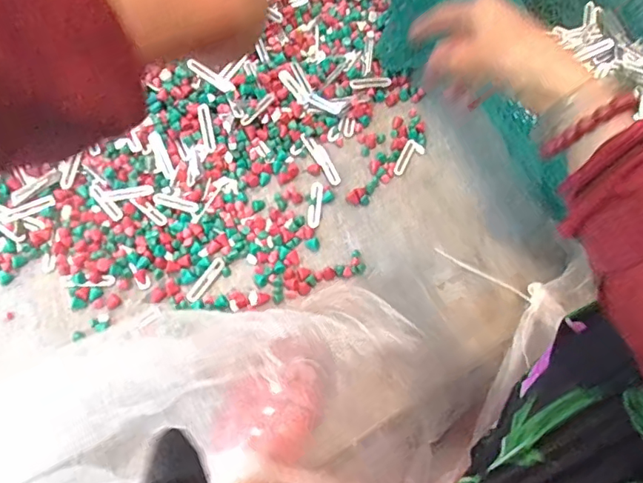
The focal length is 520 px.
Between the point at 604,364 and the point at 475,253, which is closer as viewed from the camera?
the point at 604,364

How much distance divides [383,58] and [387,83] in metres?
0.04

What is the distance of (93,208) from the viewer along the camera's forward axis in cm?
62.7

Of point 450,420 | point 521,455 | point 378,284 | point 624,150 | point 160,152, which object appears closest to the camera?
point 624,150

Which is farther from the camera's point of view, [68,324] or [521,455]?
[68,324]

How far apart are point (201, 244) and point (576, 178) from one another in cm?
43.1

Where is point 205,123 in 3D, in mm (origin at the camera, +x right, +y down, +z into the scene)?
(-145, -148, 650)

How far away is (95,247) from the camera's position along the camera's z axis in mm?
605

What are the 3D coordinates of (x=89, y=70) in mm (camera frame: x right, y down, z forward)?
(-48, -36, 109)

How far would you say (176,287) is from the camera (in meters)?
0.59

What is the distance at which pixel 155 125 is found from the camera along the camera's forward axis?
64.4 cm

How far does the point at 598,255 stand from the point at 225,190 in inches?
17.61

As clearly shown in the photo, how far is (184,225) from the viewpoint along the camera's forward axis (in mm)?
621

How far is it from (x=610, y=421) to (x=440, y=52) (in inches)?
11.01

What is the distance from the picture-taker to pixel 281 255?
0.61 m

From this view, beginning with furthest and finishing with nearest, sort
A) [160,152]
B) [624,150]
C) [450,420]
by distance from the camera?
[160,152] > [450,420] > [624,150]

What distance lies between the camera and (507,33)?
32.6 cm

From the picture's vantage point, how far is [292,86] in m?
0.68

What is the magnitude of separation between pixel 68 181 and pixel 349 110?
362 millimetres

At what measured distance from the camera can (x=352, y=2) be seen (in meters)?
0.74

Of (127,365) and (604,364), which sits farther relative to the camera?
(127,365)

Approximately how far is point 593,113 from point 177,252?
0.46 meters

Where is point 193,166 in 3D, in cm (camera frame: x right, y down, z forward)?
(-15.8, -9.3, 64.4)
